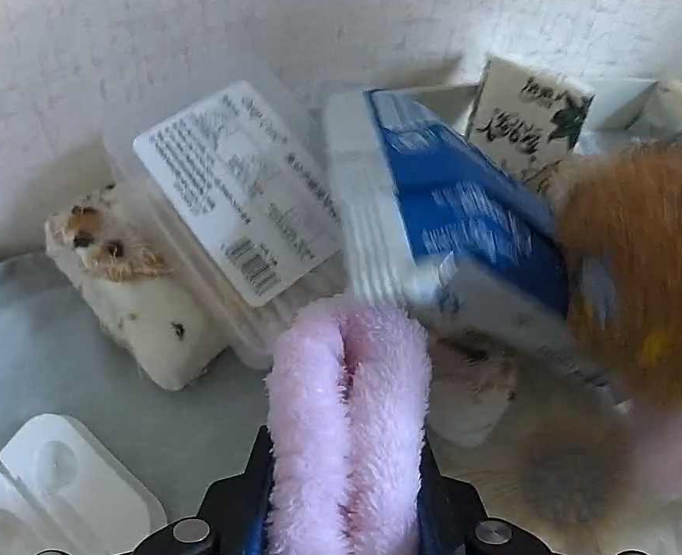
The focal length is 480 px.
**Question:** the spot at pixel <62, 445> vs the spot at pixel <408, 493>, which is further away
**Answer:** The spot at pixel <62, 445>.

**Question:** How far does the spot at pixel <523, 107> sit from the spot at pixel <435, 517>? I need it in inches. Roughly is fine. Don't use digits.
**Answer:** Six inches.

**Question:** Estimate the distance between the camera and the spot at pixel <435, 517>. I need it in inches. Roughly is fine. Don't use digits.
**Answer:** Three inches.

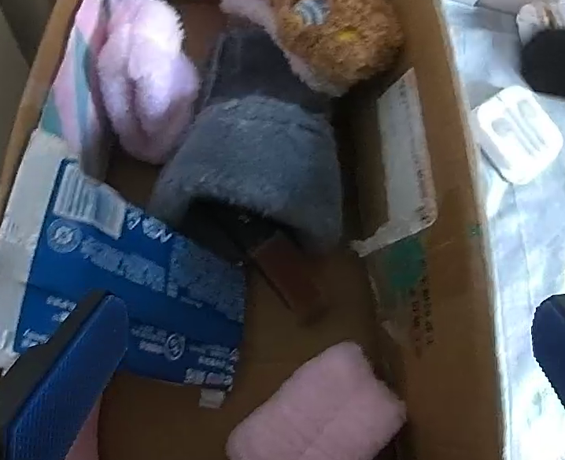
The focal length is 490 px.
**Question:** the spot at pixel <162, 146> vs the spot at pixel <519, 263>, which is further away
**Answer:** The spot at pixel <519, 263>.

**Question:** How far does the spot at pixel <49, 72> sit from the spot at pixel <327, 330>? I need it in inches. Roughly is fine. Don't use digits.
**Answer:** Eight inches.

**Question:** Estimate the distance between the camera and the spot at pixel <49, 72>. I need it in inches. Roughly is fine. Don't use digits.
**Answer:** Seven inches.

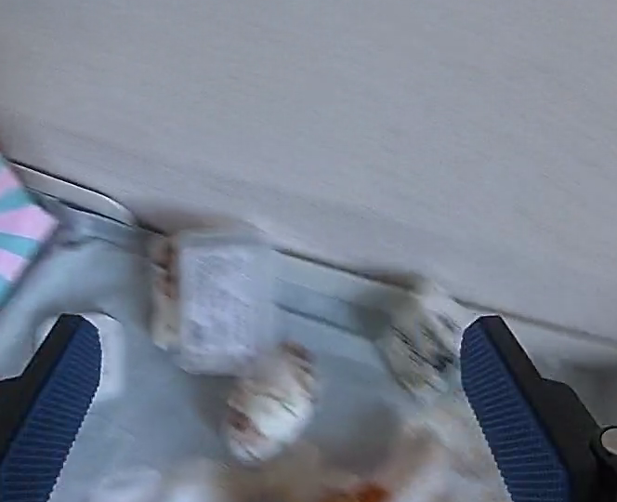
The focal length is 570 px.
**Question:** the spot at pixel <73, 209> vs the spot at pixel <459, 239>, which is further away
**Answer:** The spot at pixel <73, 209>.

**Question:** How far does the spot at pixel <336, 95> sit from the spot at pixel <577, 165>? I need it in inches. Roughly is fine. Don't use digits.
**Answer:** Four inches.

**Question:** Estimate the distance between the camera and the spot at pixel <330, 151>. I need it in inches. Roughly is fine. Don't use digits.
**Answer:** Ten inches.

